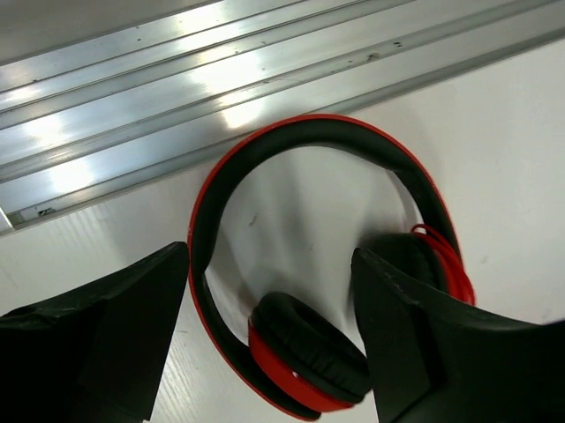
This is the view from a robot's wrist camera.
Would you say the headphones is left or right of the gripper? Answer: Measured against the claw, the headphones lies right.
